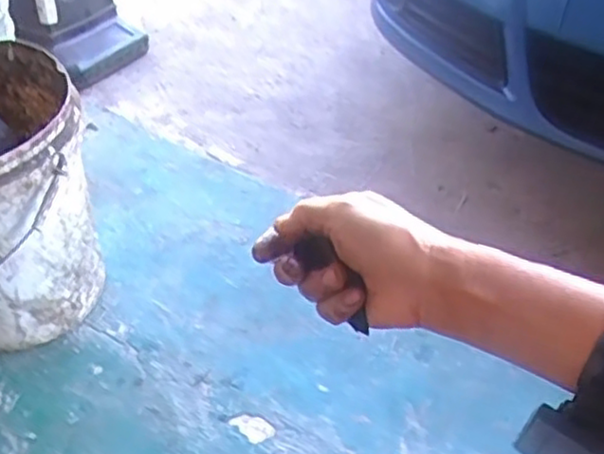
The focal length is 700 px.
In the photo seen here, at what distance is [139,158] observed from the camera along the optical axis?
1249mm

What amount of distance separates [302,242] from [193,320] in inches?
22.91

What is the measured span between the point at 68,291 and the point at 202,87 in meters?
0.78

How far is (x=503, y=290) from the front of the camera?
38.0cm

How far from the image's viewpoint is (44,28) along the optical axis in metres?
1.54

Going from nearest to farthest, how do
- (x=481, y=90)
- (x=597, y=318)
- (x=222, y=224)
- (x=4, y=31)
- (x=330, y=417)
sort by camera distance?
1. (x=597, y=318)
2. (x=330, y=417)
3. (x=4, y=31)
4. (x=222, y=224)
5. (x=481, y=90)

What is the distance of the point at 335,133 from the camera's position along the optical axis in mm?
1522

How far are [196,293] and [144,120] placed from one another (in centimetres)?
63.2

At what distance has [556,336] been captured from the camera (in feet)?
1.21

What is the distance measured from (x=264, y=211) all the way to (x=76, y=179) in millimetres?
369

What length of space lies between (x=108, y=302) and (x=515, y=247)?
2.978 feet

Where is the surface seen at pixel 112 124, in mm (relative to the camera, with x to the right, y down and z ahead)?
(-352, -187, 1316)

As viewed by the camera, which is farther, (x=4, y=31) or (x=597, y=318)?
(x=4, y=31)

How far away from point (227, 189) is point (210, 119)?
381 millimetres

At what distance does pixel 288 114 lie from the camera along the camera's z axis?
5.172 ft

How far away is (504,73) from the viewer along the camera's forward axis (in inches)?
46.89

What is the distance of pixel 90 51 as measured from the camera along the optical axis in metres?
1.56

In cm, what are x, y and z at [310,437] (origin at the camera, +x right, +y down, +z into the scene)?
(1.1, 26.4, 86.2)

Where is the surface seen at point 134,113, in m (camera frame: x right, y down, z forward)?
(-0.359, -0.240, 1.522)

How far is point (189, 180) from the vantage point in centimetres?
120.1

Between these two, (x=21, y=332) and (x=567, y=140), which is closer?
(x=21, y=332)

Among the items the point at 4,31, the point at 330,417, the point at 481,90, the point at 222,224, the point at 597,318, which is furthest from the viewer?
the point at 481,90

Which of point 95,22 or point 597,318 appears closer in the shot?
point 597,318
